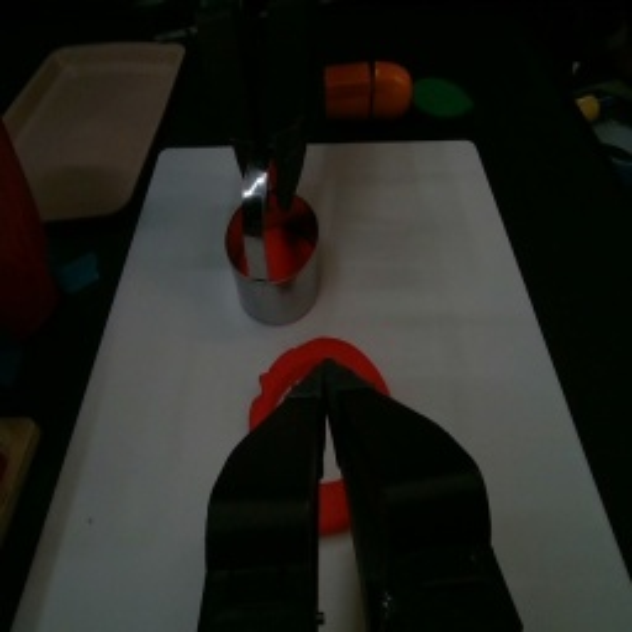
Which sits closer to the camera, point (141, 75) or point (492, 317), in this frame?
Point (492, 317)
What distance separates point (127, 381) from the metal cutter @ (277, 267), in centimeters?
9.7 centimeters
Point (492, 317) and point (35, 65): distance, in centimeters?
49.3 centimeters
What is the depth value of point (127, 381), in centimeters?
21.4 centimeters
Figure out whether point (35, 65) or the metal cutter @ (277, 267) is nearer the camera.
The metal cutter @ (277, 267)
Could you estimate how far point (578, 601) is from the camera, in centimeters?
15.7 centimeters
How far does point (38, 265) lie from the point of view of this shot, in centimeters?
22.5 centimeters
